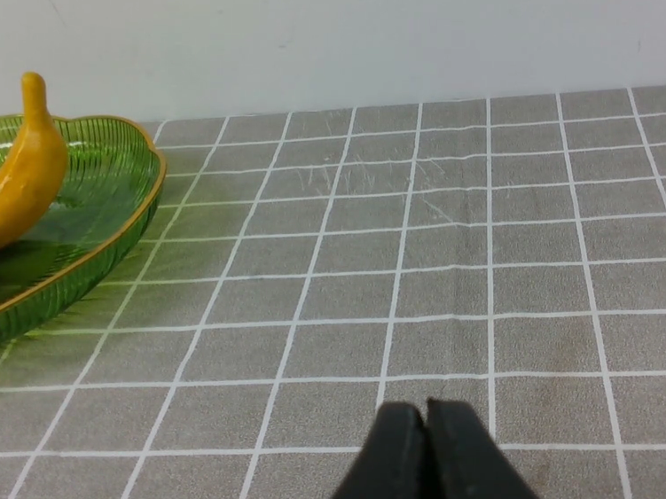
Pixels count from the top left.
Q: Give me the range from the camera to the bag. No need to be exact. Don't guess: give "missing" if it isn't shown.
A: missing
Q: Locate a plate with one point. Don't guess: give "missing" if it isn't shown.
A: x=105, y=175
Q: i need the depth for the spot at pixel x=648, y=110
No need to be exact.
A: ~516 millimetres
Q: what's the real distance the spot at pixel x=171, y=386 to the spot at pixel x=53, y=414
No need to be exact.
A: ~53 millimetres
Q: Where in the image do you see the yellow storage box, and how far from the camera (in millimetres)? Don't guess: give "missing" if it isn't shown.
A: missing
